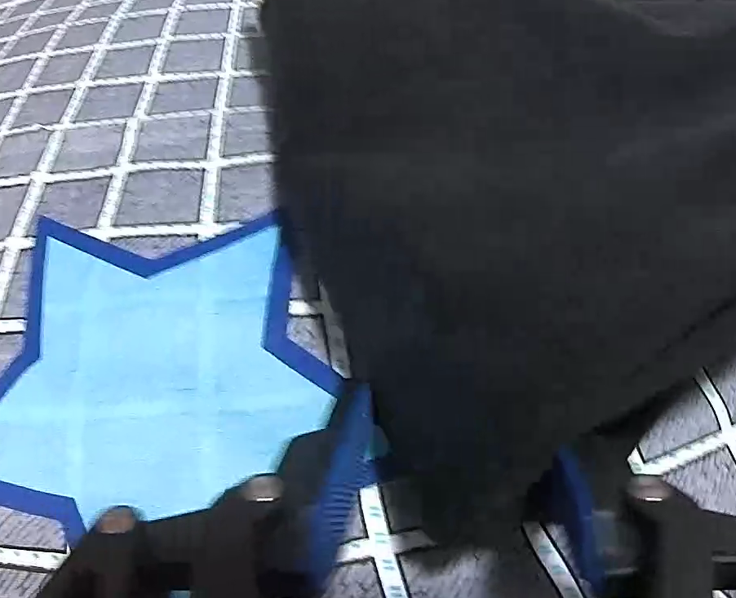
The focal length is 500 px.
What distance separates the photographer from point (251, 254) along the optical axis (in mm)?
174

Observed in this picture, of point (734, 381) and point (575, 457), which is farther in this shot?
point (734, 381)

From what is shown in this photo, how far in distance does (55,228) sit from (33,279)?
0.083 ft

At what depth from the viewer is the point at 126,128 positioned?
20.8cm

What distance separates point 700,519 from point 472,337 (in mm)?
62

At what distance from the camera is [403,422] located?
118 millimetres

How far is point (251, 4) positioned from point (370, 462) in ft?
0.970

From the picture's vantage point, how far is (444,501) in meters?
0.112

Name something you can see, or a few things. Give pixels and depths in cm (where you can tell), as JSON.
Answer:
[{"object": "black pants", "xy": [543, 189]}, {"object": "bed", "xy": [54, 124], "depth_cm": 20.7}]

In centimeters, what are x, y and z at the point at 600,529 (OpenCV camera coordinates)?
(3.5, 3.7, 6.7)

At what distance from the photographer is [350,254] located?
136 mm

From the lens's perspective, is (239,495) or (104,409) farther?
(104,409)

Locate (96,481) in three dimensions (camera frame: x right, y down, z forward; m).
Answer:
(-0.079, 0.052, 0.121)

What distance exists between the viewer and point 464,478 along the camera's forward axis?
10.5cm

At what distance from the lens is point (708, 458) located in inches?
5.43

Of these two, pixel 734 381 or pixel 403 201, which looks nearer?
pixel 403 201

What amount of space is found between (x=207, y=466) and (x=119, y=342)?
0.051 meters

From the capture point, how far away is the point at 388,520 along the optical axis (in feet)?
0.409
